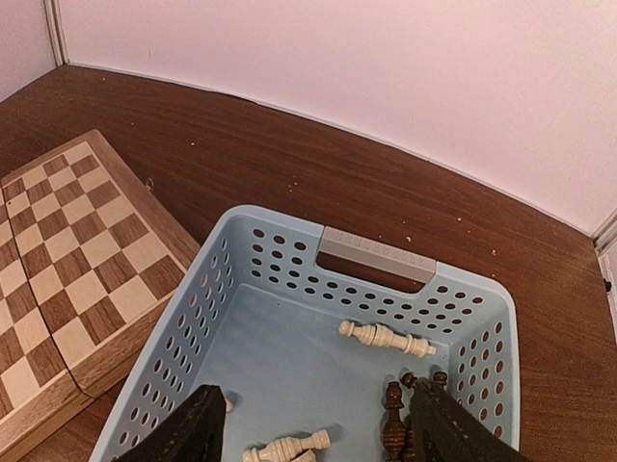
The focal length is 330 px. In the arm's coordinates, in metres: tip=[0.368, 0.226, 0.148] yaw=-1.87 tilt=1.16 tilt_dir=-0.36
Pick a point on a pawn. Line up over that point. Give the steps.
Pawn: pixel (281, 449)
Where the gripper would land: (291, 438)
Error right in the image ≈ -0.006 m
Error up in the image ≈ -0.008 m
Image right, in the arm's axes = (cos(yaw), sin(yaw)) = (cos(-1.87), sin(-1.87)) = (-0.295, -0.956)
Image up, in the arm's axes = (-sin(yaw), cos(yaw)) = (0.956, -0.295)
Move = error right × image right + error up × image up = -0.006 × (-0.295, -0.956) + (-0.008) × (0.956, -0.295) = (-0.006, 0.008) m
Target = tip + move = (0.368, 0.226) + (-0.006, 0.008) = (0.362, 0.234) m
Length of the move = √((-0.006)² + 0.008²) = 0.010 m
Lined up before moving (within 0.02 m)? 0.010 < 0.02, so yes
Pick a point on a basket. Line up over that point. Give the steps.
Basket: pixel (247, 326)
Where the gripper would land: (291, 438)
Error right in the image ≈ -0.036 m
Error up in the image ≈ 0.085 m
Image right, in the arm's axes = (cos(yaw), sin(yaw)) = (cos(-1.87), sin(-1.87)) = (-0.295, -0.956)
Image up, in the arm's axes = (-sin(yaw), cos(yaw)) = (0.956, -0.295)
Move = error right × image right + error up × image up = -0.036 × (-0.295, -0.956) + 0.085 × (0.956, -0.295) = (0.092, 0.009) m
Target = tip + move = (0.368, 0.226) + (0.092, 0.009) = (0.460, 0.235) m
Length of the move = √(0.092² + 0.009²) = 0.092 m
Lined up before moving (within 0.02 m)? 0.092 ≥ 0.02, so no
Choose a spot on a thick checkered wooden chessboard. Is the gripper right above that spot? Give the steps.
Thick checkered wooden chessboard: pixel (94, 257)
Where the gripper would land: (291, 438)
Error right in the image ≈ -0.171 m
Error up in the image ≈ 0.116 m
Image right, in the arm's axes = (cos(yaw), sin(yaw)) = (cos(-1.87), sin(-1.87)) = (-0.295, -0.956)
Image up, in the arm's axes = (-sin(yaw), cos(yaw)) = (0.956, -0.295)
Move = error right × image right + error up × image up = -0.171 × (-0.295, -0.956) + 0.116 × (0.956, -0.295) = (0.161, 0.129) m
Target = tip + move = (0.368, 0.226) + (0.161, 0.129) = (0.529, 0.355) m
Length of the move = √(0.161² + 0.129²) = 0.206 m
Lined up (within 0.02 m)? 0.206 ≥ 0.02, so no
